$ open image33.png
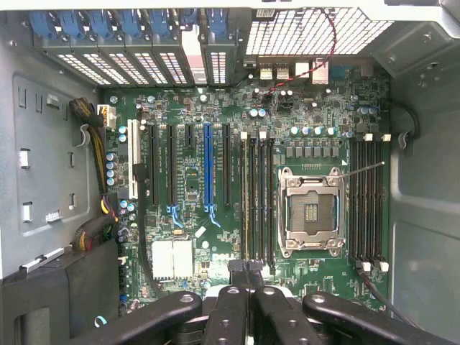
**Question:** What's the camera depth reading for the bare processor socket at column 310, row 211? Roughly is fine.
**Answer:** Roughly 0.32 metres

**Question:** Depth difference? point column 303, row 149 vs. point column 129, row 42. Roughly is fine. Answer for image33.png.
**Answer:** Roughly 0.11 metres

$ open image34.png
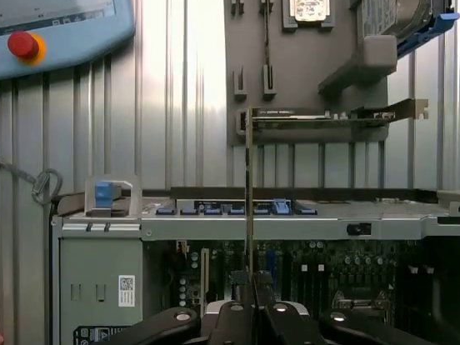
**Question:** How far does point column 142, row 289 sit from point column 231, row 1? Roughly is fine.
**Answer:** Roughly 0.35 metres

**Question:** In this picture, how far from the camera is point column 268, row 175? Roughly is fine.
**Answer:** Roughly 0.43 metres

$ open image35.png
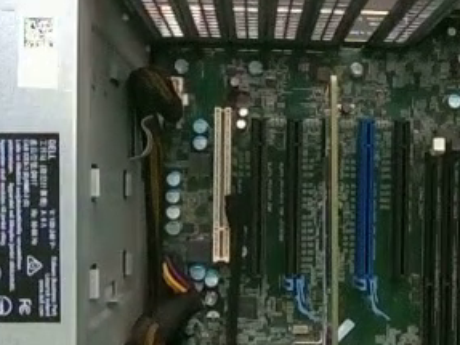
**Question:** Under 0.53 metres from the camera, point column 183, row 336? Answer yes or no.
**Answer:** Yes

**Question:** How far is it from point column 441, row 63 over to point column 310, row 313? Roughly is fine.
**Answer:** Roughly 0.16 metres

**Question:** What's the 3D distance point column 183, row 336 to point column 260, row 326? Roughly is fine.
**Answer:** Roughly 0.05 metres

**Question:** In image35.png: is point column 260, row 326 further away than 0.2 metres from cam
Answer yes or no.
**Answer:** Yes

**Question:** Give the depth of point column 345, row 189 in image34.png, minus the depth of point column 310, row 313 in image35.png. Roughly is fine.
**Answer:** 0.06 metres

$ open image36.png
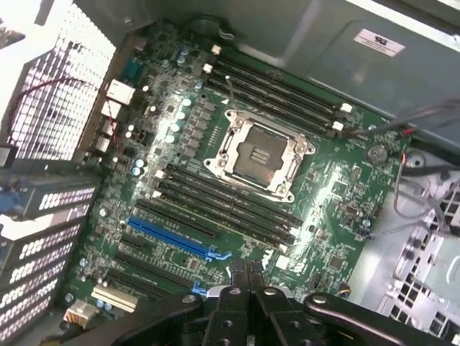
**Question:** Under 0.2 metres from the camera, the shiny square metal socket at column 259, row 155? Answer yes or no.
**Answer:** No

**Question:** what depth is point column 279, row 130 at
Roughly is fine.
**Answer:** Roughly 0.30 metres

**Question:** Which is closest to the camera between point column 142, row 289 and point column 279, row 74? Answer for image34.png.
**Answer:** Point column 142, row 289

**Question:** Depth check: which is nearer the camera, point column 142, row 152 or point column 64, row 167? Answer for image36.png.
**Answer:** Point column 64, row 167

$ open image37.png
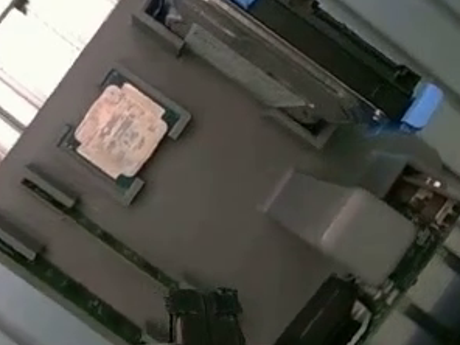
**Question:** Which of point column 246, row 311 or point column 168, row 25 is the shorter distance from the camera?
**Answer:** Point column 168, row 25

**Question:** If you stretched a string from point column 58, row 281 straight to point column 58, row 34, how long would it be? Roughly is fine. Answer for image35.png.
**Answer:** Roughly 0.08 metres

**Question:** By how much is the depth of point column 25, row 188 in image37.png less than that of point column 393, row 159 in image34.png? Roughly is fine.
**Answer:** 0.10 metres

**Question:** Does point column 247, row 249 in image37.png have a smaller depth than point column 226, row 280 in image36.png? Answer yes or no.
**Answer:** No

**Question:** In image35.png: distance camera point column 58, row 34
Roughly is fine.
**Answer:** Roughly 0.22 metres

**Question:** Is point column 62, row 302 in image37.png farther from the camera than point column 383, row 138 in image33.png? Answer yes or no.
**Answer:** Yes

